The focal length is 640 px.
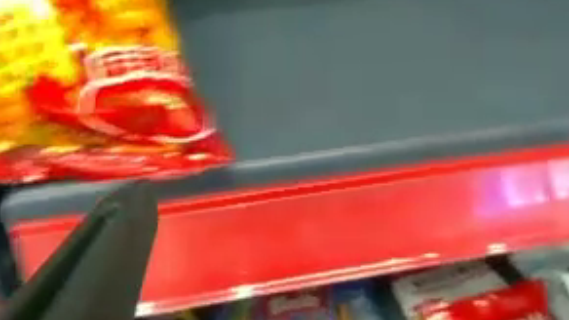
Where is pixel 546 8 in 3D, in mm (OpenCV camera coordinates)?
(132, -76, 323)

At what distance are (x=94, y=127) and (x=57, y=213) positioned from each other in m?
0.033

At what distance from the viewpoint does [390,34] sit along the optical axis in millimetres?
314

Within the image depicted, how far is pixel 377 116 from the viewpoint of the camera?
26.3 centimetres

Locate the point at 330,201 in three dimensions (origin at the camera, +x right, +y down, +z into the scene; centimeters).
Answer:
(1.7, 1.6, 23.6)

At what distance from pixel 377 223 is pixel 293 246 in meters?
0.033

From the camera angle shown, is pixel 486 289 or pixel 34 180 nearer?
pixel 34 180

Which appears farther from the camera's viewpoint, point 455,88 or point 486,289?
point 486,289

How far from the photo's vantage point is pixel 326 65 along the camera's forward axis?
29.5 cm

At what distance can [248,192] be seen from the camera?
0.233m

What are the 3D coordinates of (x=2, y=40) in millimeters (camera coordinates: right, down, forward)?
(-84, -35, 212)

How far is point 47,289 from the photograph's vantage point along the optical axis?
0.097m

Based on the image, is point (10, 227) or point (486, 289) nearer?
point (10, 227)

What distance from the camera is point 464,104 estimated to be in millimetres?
265

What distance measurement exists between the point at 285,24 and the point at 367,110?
0.269 feet

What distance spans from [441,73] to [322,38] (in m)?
0.061

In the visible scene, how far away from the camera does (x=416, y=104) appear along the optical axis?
267mm

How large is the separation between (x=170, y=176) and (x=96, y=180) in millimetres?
26

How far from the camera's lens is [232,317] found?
61.9cm

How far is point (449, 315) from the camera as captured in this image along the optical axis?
60.1 centimetres

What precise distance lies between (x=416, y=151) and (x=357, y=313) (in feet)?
1.300
